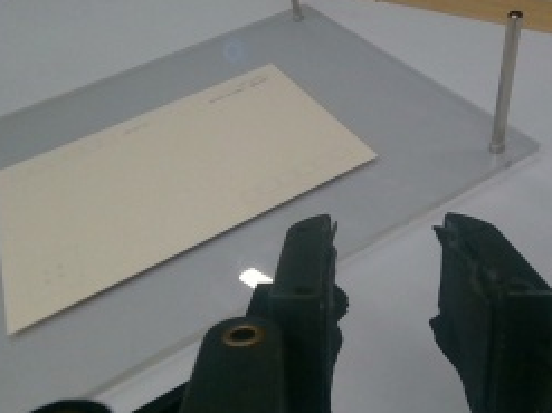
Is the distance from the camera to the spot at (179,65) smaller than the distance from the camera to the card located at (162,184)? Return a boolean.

False

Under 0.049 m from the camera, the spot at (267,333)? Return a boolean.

False

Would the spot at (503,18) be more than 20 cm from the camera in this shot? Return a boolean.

True

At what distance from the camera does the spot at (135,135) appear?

The spot at (135,135) sits about 0.313 m away.

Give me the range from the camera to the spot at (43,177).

Looks like 0.298 m.

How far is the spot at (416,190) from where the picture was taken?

Its depth is about 0.228 m.

